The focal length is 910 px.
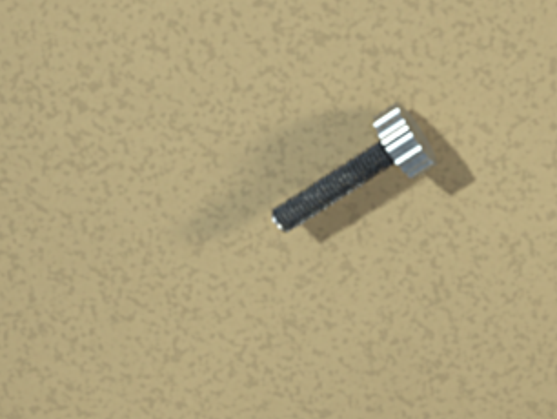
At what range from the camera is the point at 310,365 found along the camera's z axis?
0.167 m

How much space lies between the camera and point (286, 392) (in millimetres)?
170

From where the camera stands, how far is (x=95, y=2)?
150mm

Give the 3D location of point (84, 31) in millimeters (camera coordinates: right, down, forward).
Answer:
(-31, -29, 152)

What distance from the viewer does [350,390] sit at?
0.168 meters

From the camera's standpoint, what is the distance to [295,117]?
15.1 centimetres

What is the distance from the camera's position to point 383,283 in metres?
0.159

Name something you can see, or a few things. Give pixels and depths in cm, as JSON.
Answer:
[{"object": "bolt", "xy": [395, 146], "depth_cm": 13.8}]

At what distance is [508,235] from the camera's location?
0.153 m

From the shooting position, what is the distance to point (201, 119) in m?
0.154
